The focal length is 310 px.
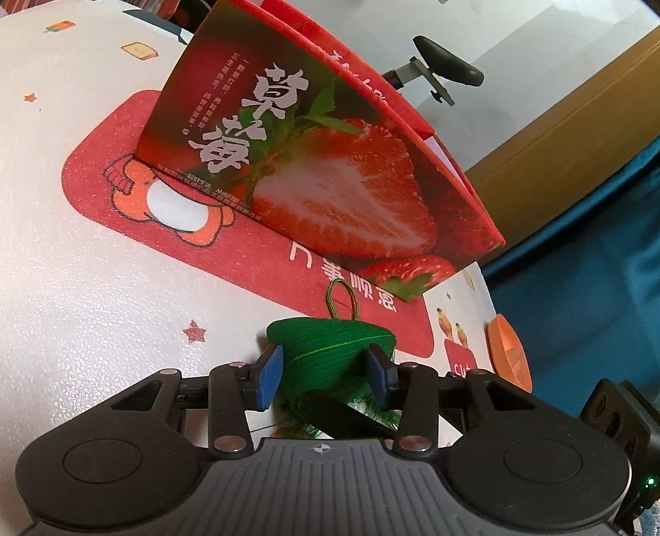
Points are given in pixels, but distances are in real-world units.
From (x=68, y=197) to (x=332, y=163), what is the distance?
16.9cm

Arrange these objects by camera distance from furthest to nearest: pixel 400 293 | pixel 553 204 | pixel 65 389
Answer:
pixel 553 204
pixel 400 293
pixel 65 389

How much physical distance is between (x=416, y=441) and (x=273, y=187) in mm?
189

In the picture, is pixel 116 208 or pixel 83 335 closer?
pixel 83 335

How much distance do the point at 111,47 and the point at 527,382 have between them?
0.79 metres

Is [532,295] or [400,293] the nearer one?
[400,293]

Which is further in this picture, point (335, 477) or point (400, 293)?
point (400, 293)

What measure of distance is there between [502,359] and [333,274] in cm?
34.6

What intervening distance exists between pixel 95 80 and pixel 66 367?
24.2 centimetres

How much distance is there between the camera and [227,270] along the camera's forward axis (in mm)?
194

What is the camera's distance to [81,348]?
0.10 metres

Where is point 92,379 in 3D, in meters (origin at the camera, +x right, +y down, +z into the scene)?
(-0.104, 0.049, 0.103)

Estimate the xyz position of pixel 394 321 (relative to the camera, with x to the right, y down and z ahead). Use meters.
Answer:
(0.064, 0.053, 0.305)

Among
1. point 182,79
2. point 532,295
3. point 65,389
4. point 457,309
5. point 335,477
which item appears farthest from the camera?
point 532,295

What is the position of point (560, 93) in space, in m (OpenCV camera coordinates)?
(0.645, -0.490, 0.592)

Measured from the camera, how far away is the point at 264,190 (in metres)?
0.21

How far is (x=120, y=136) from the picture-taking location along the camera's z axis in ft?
0.58

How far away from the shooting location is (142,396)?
7.9 centimetres

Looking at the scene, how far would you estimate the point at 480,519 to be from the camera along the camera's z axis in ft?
0.12

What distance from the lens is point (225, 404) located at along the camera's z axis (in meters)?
0.08

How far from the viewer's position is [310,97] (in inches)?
6.42

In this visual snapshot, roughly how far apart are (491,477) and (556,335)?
64.6cm

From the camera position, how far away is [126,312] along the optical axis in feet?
0.43
